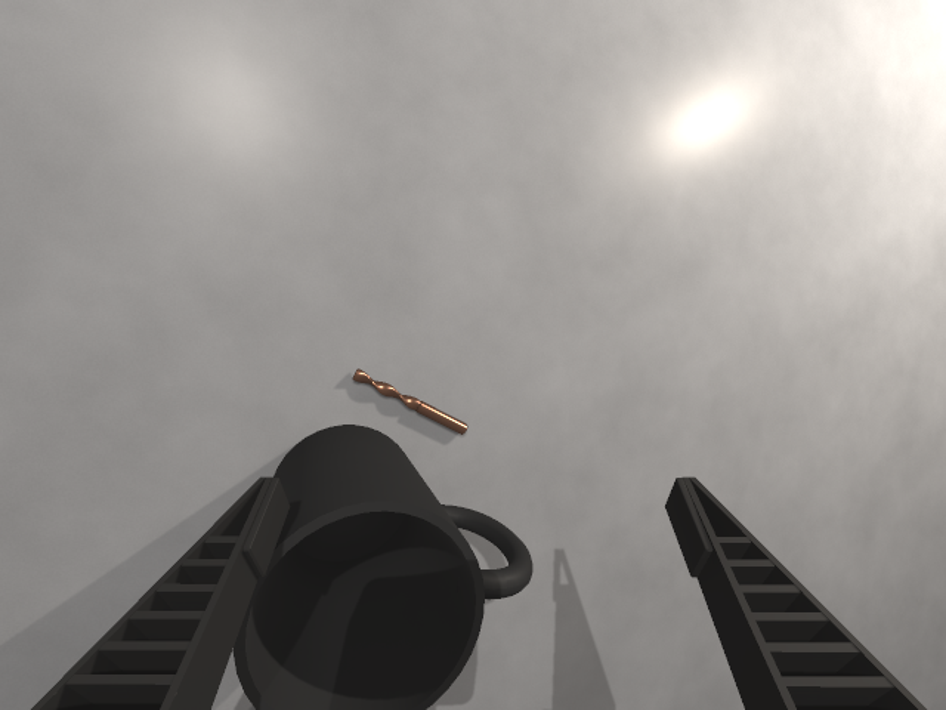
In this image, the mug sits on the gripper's left.
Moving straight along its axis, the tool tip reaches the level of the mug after 3.0 cm.
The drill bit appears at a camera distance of 24.6 cm.
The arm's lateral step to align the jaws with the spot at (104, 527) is 16.6 cm left.
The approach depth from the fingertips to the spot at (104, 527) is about 4.0 cm.
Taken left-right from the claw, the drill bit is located 3.3 cm left.
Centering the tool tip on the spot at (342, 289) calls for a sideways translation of 6.7 cm left.
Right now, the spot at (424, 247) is 15.4 cm from the gripper tips.
